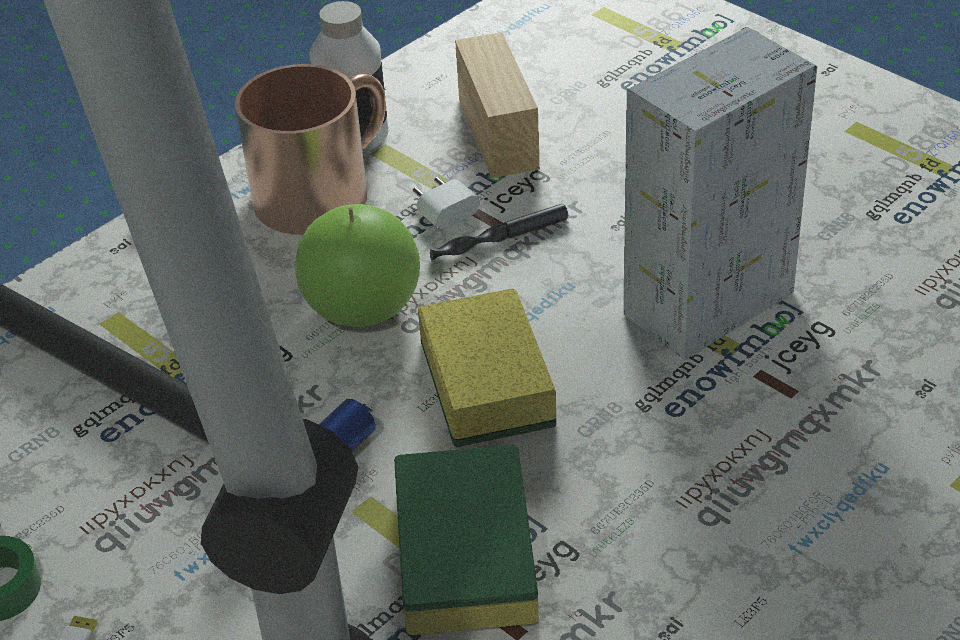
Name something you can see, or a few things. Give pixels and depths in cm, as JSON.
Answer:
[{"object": "block", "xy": [498, 105], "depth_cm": 121.6}]

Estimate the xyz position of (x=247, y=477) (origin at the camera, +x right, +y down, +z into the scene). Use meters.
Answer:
(-0.103, 0.070, 0.751)

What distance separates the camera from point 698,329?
42.58 inches

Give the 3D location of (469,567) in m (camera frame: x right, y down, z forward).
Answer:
(-0.006, 0.137, 0.937)

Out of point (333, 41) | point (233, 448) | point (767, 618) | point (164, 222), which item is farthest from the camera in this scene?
point (333, 41)

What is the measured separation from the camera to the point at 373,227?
1.089 m

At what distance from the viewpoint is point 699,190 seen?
1.001 m

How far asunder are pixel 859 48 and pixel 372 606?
222.9 cm

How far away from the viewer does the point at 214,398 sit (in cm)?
72.1

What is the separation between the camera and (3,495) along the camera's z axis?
3.384 feet

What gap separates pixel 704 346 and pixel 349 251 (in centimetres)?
23.8

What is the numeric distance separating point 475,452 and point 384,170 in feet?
1.065

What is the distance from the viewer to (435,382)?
42.28 inches

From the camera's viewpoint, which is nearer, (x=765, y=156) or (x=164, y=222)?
(x=164, y=222)

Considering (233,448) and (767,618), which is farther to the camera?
(767,618)

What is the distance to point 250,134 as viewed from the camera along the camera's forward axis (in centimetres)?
116.0

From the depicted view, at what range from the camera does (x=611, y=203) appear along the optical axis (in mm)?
1214

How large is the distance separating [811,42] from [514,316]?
42.7 cm
